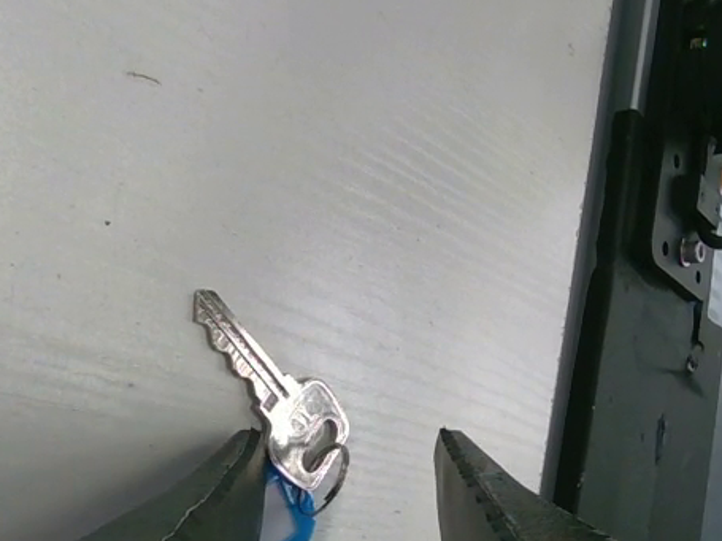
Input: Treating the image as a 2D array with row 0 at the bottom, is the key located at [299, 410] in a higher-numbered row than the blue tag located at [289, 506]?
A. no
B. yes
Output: B. yes
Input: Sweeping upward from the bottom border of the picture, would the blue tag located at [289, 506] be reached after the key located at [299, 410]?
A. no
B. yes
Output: A. no
